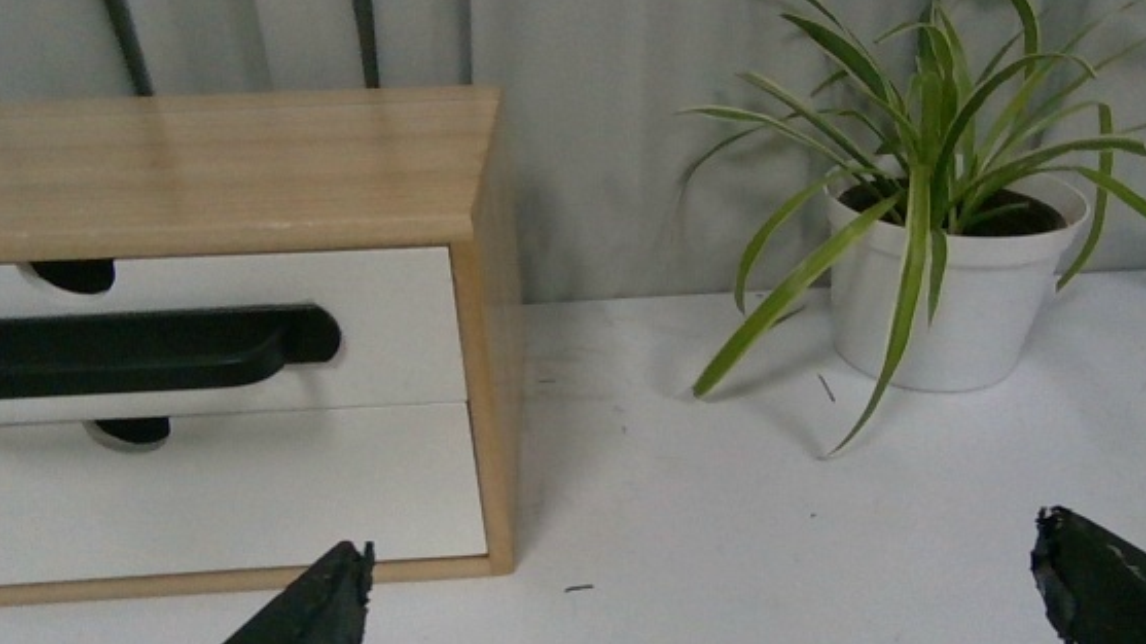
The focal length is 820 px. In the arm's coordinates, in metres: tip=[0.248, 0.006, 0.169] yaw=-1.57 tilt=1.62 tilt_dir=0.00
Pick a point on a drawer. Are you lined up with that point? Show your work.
Drawer: at (391, 291)
Going straight down, the gripper lands: below the picture
Error right in the picture ≈ -0.102 m
Error up in the picture ≈ 0.252 m
Picture right, in the arm's axes = (cos(yaw), sin(yaw)) = (cos(-1.57), sin(-1.57)) = (0.001, -1.000)
Picture up, in the arm's axes = (-sin(yaw), cos(yaw)) = (1.000, 0.001)
Move = error right × picture right + error up × picture up = -0.102 × (0.001, -1.000) + 0.252 × (1.000, 0.001) = (0.252, 0.102) m
Goal = tip + move = (0.248, 0.006) + (0.252, 0.102) = (0.500, 0.108) m
Distance to move = √(0.252² + 0.102²) = 0.272 m
Lined up (within 0.02 m)? 0.272 ≥ 0.02, so no
